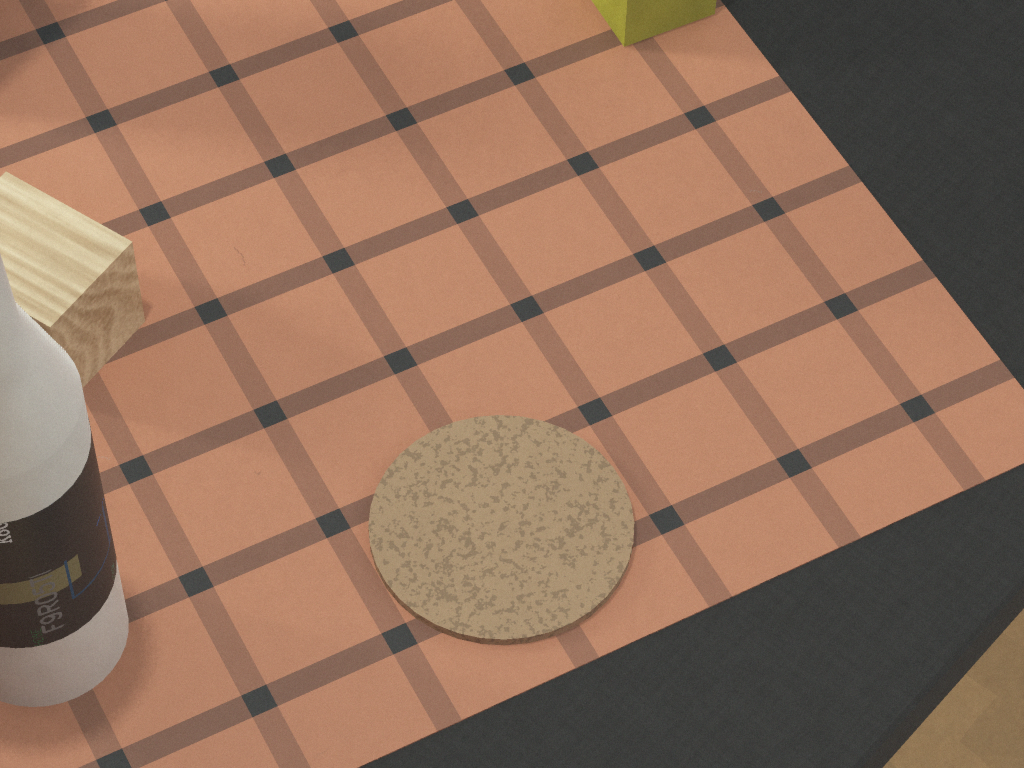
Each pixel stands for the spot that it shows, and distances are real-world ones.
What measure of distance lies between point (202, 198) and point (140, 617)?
18.9 cm

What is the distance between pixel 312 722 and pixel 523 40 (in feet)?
1.06

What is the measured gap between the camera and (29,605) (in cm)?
85.5

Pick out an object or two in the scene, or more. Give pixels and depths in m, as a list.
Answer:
- coaster (501, 530): 0.947 m

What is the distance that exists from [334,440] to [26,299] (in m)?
0.12

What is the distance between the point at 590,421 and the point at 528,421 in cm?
2.3

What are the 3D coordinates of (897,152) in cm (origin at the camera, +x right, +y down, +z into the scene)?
(15.3, -9.2, 105.9)

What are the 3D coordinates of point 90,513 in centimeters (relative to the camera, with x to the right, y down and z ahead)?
(-13.4, 4.1, 84.5)

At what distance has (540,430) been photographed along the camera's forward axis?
38.29 inches

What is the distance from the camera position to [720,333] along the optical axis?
100.5 cm

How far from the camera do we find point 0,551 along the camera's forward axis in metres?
0.83

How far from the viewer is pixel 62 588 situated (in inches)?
33.70

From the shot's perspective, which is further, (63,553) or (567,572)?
(567,572)

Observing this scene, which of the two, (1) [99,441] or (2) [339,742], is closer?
(2) [339,742]

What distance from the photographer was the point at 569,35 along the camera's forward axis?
109.2cm

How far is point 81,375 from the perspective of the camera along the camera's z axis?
0.98 meters

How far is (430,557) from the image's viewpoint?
0.94m
